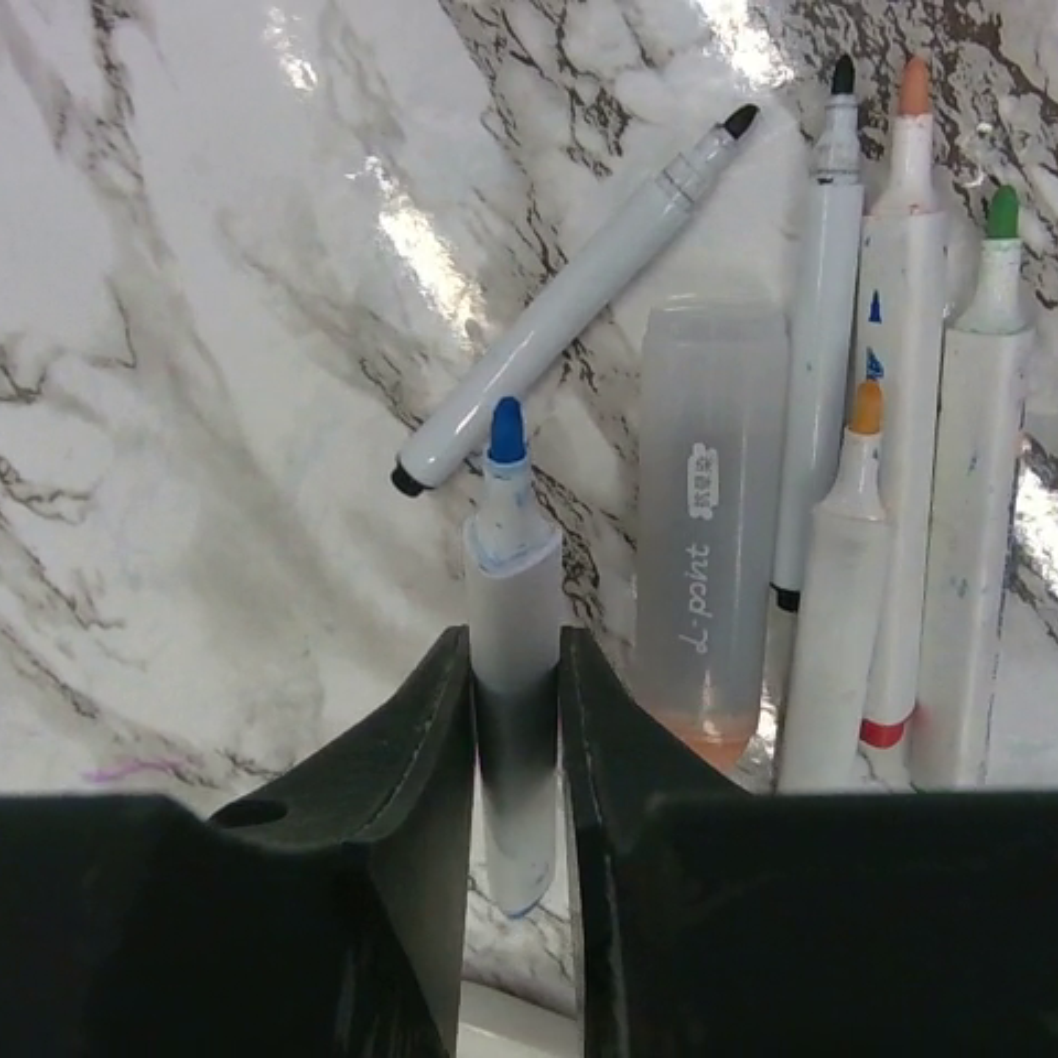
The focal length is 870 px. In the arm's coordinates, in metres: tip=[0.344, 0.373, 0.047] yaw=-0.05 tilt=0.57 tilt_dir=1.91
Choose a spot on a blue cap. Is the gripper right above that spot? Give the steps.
Blue cap: at (508, 428)
Where the gripper would land: (554, 589)
Offset right in the picture ≈ 0.010 m (measured parallel to the ground, though from here the point appears left of the landing spot)
Offset up in the picture ≈ 0.047 m
Picture right, in the arm's axes = (cos(yaw), sin(yaw)) = (cos(-0.05), sin(-0.05)) = (0.999, -0.050)
Picture up, in the arm's axes = (-sin(yaw), cos(yaw)) = (0.050, 0.999)
Move = offset right · picture right + offset up · picture up = 0.010 · (0.999, -0.050) + 0.047 · (0.050, 0.999) = (0.012, 0.046) m
Target = tip + move = (0.344, 0.373) + (0.012, 0.046) = (0.356, 0.419) m
Distance to move = √(0.012² + 0.046²) = 0.048 m
Lined up (within 0.02 m)? 0.048 ≥ 0.02, so no
